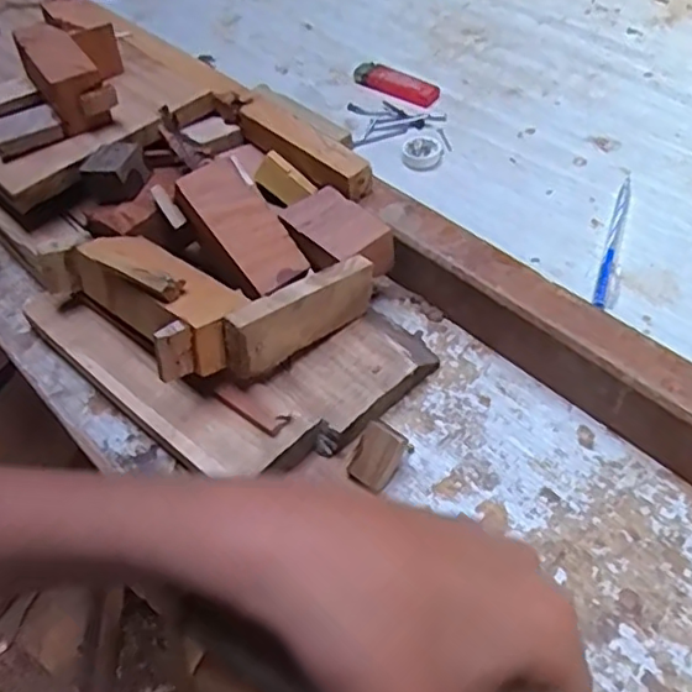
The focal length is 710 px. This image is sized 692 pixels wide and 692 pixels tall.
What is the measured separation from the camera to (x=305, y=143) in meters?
0.498

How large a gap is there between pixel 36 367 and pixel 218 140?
8.18 inches

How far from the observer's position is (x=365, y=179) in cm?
47.8

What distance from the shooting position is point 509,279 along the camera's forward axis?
43.2cm

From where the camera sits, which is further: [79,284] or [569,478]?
[79,284]

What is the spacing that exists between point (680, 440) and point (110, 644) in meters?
0.923

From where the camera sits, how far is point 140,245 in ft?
1.438

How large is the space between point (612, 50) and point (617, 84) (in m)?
0.056

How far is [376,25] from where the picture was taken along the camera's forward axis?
727 millimetres

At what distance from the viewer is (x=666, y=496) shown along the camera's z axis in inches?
15.29

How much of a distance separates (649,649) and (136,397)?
0.306 m

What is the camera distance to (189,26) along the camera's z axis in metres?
0.758

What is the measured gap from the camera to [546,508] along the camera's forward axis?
0.387m

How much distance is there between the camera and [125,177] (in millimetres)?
473

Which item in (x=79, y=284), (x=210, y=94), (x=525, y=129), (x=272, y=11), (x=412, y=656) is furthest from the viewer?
(x=272, y=11)

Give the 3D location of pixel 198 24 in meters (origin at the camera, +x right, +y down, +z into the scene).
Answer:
(-0.158, -0.343, 0.760)

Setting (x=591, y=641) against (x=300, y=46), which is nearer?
(x=591, y=641)

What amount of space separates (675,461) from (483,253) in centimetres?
16.3

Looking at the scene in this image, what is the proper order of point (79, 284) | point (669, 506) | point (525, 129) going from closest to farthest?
point (669, 506) < point (79, 284) < point (525, 129)

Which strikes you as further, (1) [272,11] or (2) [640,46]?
(1) [272,11]

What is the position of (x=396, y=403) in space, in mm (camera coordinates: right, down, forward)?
(30, 35, 434)

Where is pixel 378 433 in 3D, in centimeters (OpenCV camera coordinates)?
(1.8, 4.8, 38.9)
